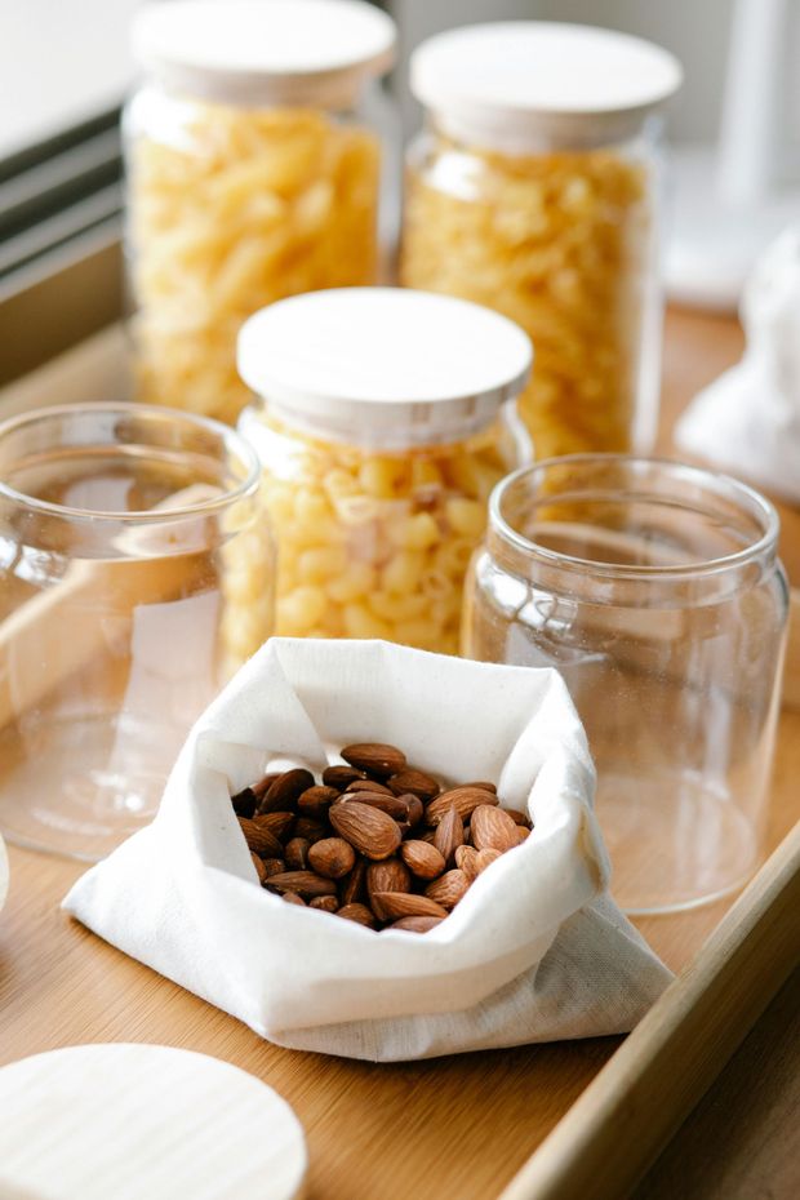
The span of the glass jar at (649, 653) along its longest direction is 15 cm.
From the image, the width of the glass jar at (649, 653) is estimated at 11 cm.
Weighing the pasta in jar at (549, 216) against the glass jar at (649, 653) for camera distance, the nearer is the glass jar.
The width of the pasta in jar at (549, 216) is 10 cm.
In reality, the white cloth at (354, 969) is 16 cm wide.
